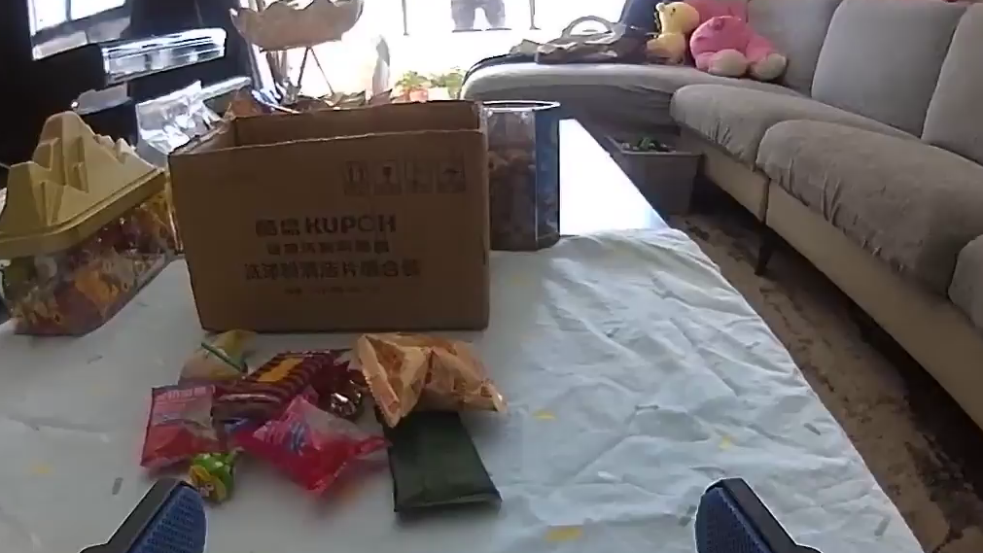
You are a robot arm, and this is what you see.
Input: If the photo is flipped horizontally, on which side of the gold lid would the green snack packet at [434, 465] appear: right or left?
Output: left
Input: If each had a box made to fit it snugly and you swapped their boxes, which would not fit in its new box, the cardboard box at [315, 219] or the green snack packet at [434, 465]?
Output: the cardboard box
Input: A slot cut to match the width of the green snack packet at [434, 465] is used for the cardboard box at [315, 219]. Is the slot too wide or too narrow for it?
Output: too narrow
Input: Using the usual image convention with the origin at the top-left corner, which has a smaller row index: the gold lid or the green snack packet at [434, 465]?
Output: the gold lid
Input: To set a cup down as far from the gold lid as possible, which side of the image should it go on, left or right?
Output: right
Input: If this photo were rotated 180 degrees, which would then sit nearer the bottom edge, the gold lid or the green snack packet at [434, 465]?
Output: the gold lid
